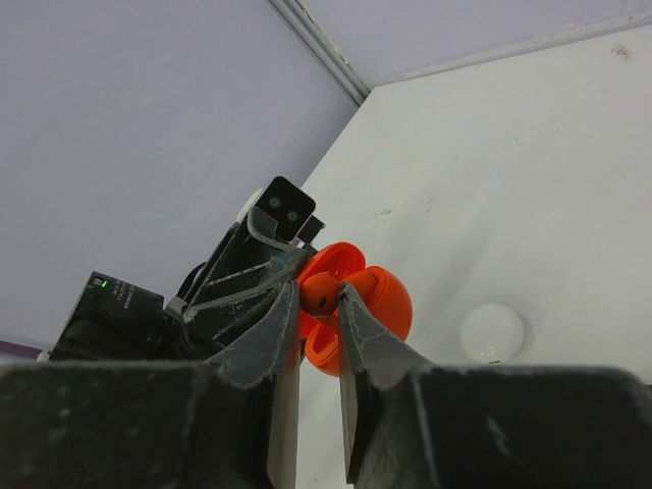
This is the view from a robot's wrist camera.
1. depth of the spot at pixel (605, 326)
10.6 inches
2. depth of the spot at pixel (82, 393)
1.3 inches
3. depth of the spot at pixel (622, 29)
16.3 inches
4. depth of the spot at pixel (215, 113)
27.2 inches
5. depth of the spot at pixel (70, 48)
22.4 inches
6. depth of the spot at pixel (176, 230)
27.6 inches
